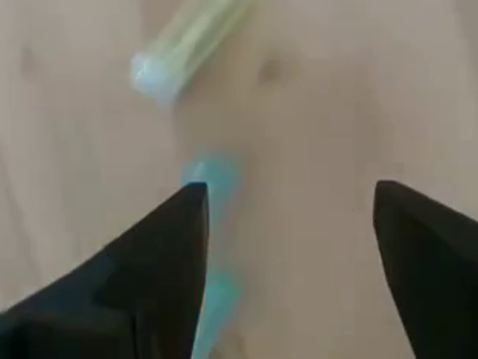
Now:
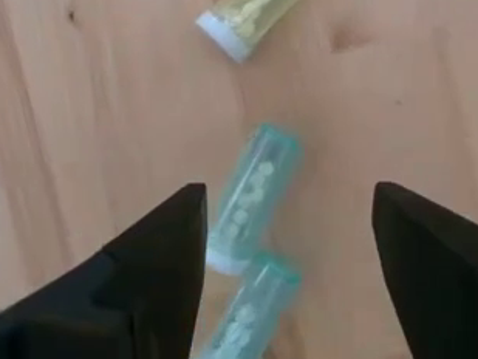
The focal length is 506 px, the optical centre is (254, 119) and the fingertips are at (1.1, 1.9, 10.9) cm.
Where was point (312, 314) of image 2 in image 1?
[255, 327]
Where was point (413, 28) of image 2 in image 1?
[333, 60]
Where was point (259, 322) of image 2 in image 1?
[202, 336]
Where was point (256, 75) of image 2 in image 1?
[189, 108]
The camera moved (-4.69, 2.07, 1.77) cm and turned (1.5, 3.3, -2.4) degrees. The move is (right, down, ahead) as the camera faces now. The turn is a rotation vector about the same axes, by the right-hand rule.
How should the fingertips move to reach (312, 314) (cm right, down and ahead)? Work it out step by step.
Match in image 1: (255, 327)
Lens distortion: small
Without the rotation = (255, 327) rotated by (-1.5, -3.3, 2.4) degrees = (217, 342)
Parallax in x = 217 - 312 = -95 px
Pixels from centre = 217 - 254 = -37 px
Depth = (focal length · move right - pixels from centre · move ahead) / parallax = (506 · (-4.69) - (-37) · 1.77) / (-95) = (-2373.14 - (-65.49)) / (-95) = -2307.65 / (-95) = 24.3 cm
Right of the camera = (x - centre x) · depth / focal length = (312 - 254) · 24.3 / 506 = 2.8 cm
Down from the camera = (y - centre y) · depth / focal length = (314 - 119) · 24.3 / 506 = 9.4 cm
Offset = (right, down, depth) - fingertips = (2.8, 9.4, 24.3) - (1.1, 1.9, 10.9) = (1.7, 7.5, 13.4) cm
Between the fingers? no
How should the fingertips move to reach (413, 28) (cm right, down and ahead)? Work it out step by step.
Match in image 1: (333, 60)
Lens distortion: small
Without the rotation = (333, 60) rotated by (-1.5, -3.3, 2.4) degrees = (305, 76)
Parallax in x = 305 - 413 = -108 px
Pixels from centre = 305 - 254 = 51 px
Depth = (focal length · move right - pixels from centre · move ahead) / parallax = (506 · (-4.69) - 51 · 1.77) / (-108) = (-2373.14 - 90.27) / (-108) = -2463.41 / (-108) = 22.8 cm
Right of the camera = (x - centre x) · depth / focal length = (413 - 254) · 22.8 / 506 = 7.2 cm
Down from the camera = (y - centre y) · depth / focal length = (28 - 119) · 22.8 / 506 = -4.1 cm
Offset = (right, down, depth) - fingertips = (7.2, -4.1, 22.8) - (1.1, 1.9, 10.9) = (6.1, -6.0, 11.9) cm
Between the fingers? no
